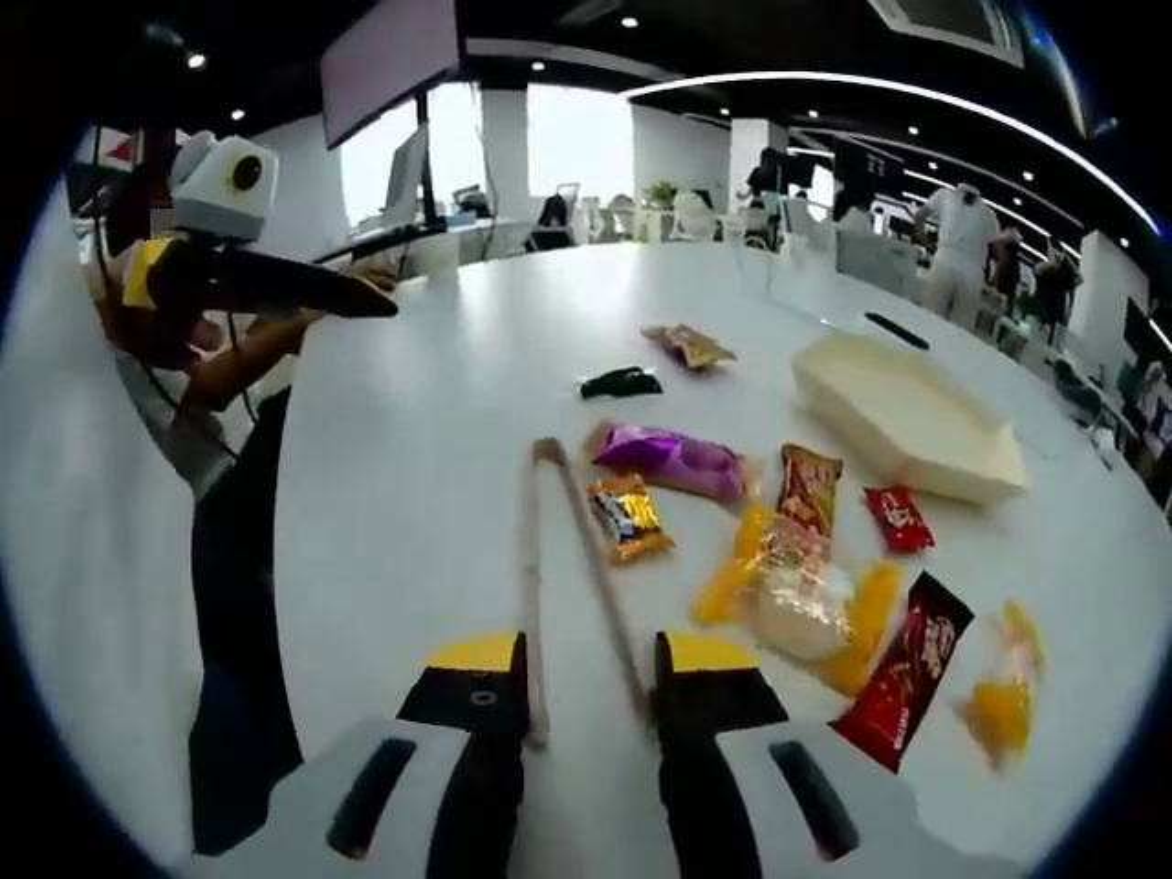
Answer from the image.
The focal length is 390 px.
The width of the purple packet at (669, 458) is 2.6 cm.
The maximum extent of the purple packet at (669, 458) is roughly 8.5 cm.
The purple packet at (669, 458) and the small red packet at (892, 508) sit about 11.9 cm from each other.
